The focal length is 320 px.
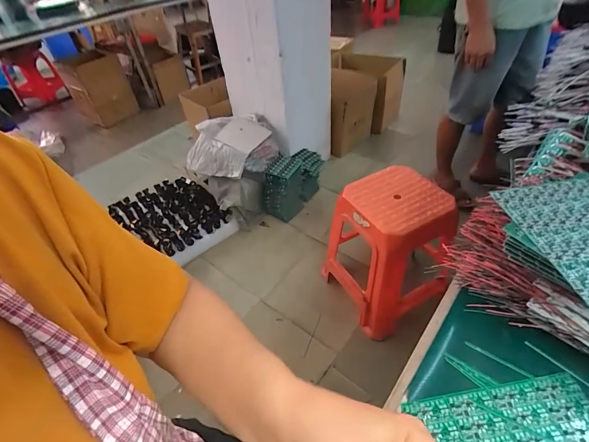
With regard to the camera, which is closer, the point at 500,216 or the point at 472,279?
the point at 472,279

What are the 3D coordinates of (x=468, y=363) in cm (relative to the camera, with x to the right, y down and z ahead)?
(20.2, 16.5, 36.6)

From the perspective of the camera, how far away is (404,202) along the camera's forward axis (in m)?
1.015

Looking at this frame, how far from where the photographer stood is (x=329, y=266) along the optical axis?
133.8 cm

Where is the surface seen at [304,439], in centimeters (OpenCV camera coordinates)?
(0.6, 13.0, 18.8)

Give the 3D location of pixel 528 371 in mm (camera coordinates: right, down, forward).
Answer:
(263, 170, 356)

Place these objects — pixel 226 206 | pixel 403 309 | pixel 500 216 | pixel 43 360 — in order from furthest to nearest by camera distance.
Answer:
pixel 226 206, pixel 403 309, pixel 500 216, pixel 43 360

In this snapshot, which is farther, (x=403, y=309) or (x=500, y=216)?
(x=403, y=309)

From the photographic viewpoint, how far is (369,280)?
110.3 cm

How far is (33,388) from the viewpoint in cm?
16.8

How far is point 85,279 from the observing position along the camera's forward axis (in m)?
0.206

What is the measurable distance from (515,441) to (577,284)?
16.7 cm

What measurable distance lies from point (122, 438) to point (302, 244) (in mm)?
1475

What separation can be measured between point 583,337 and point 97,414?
18.26 inches

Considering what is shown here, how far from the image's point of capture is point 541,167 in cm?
51.9

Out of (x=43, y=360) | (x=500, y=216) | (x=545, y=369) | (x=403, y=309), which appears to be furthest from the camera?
(x=403, y=309)

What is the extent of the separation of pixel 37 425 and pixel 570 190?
0.578 m

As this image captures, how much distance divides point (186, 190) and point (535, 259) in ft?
5.538

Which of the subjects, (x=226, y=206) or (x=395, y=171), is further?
(x=226, y=206)

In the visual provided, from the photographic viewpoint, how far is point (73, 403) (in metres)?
0.183

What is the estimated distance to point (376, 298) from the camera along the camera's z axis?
3.614 feet

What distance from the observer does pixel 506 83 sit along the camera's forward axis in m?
1.295

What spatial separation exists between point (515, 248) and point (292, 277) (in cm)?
132.8
